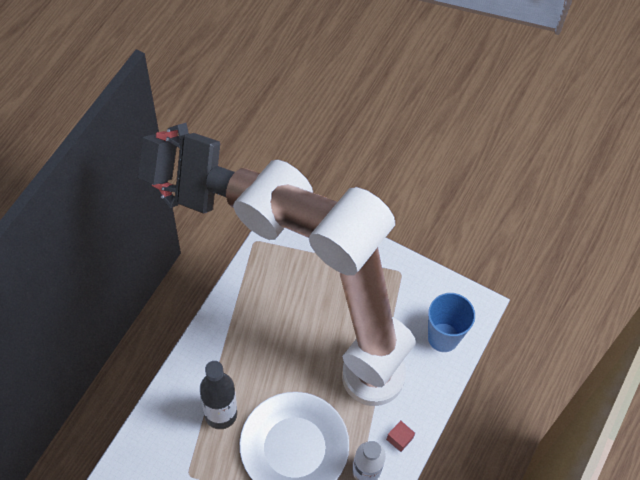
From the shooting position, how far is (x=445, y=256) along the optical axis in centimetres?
282.6

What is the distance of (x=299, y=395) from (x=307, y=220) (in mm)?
459

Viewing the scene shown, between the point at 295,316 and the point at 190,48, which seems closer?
the point at 295,316

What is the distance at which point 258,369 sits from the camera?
2.00m

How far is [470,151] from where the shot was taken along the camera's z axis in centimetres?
297.7

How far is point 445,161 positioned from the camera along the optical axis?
2960 mm

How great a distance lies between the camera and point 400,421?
192.7cm

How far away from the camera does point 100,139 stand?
6.709 feet

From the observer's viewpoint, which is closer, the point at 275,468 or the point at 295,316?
the point at 275,468

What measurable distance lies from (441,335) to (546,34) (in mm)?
1526

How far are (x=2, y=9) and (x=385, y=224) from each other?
198.4cm

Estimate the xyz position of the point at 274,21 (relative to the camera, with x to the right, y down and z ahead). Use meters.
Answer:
(-0.133, -0.640, 3.160)

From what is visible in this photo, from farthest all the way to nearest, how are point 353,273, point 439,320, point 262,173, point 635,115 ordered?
point 635,115 → point 439,320 → point 262,173 → point 353,273

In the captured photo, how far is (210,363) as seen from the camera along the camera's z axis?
5.766 ft

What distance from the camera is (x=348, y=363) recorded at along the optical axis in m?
1.88

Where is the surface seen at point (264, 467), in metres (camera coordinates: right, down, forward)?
(-0.098, 0.402, 1.908)

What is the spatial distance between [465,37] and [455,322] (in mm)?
1363
